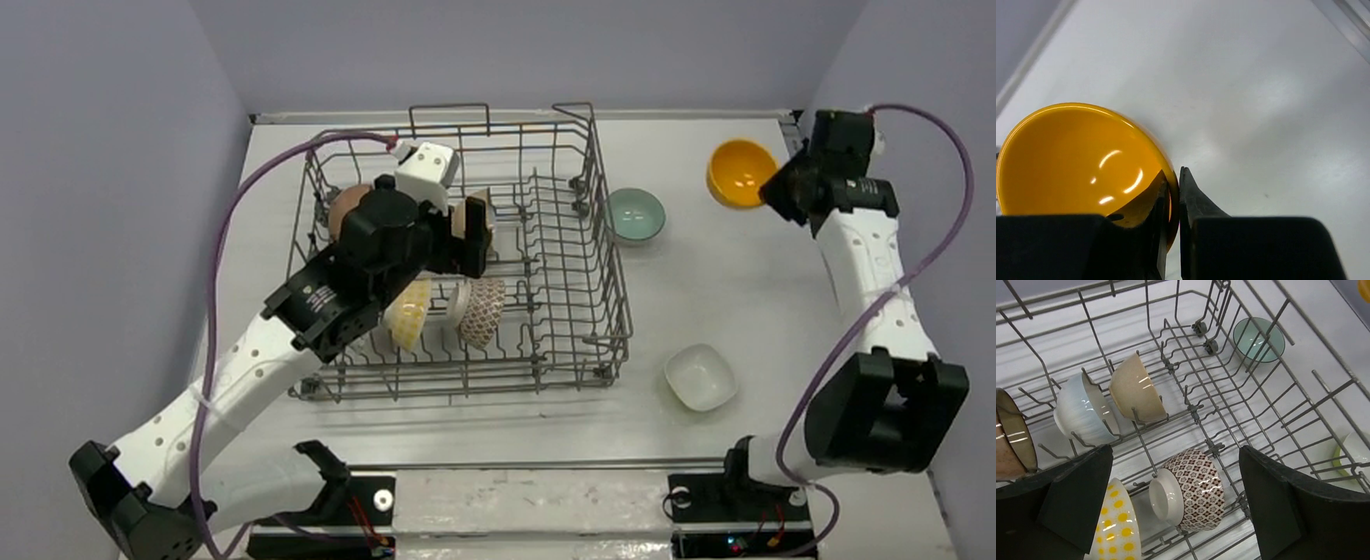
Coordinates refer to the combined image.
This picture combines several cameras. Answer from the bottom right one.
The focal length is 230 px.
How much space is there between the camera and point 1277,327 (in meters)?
0.488

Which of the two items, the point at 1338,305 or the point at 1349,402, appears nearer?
the point at 1349,402

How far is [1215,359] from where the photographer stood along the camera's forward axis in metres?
0.490

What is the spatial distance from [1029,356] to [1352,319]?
78.3 cm

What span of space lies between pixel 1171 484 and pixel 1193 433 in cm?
16.7

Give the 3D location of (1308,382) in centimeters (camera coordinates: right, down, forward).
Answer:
(28.3, -9.2, 51.7)

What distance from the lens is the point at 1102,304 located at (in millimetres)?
512

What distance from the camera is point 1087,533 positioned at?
4.37 inches

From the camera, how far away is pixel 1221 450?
0.425m

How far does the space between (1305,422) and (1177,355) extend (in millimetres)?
307

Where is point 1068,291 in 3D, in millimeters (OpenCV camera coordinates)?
(-171, -194, 333)

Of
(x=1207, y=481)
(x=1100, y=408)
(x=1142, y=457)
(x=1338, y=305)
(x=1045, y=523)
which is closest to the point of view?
(x=1045, y=523)

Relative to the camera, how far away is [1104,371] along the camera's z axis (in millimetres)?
450

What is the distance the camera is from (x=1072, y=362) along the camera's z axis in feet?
1.499

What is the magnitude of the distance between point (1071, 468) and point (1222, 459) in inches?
13.60

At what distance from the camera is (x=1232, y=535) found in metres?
0.392

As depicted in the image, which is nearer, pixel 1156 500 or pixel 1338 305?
pixel 1156 500

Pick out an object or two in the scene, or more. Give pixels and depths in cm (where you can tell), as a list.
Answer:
- white ribbed bowl (1084, 409): 30.5 cm
- yellow-dotted bowl (1115, 526): 25.3 cm
- brown bowl (1011, 434)
- beige bowl (1137, 387): 32.8 cm
- brown-patterned bowl (1201, 490): 27.1 cm
